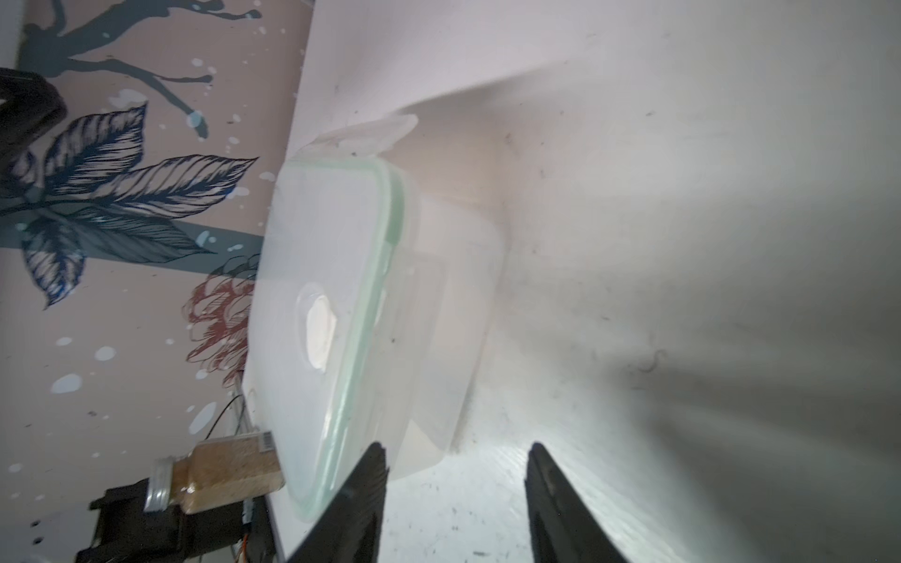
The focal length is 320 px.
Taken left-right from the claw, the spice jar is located 22.8 cm left.
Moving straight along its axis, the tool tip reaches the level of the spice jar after 14.3 cm.
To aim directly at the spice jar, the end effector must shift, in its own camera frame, down.
